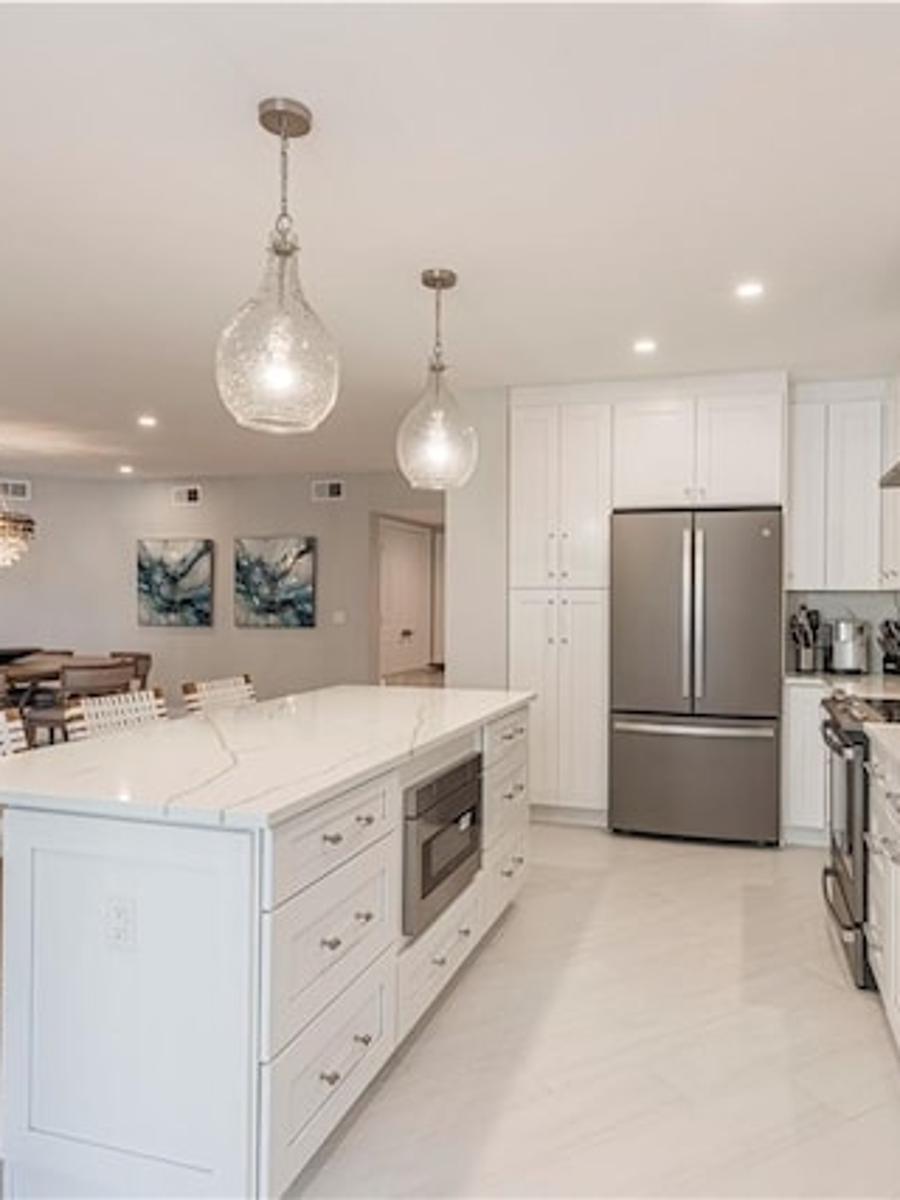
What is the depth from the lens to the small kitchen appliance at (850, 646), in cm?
462.5
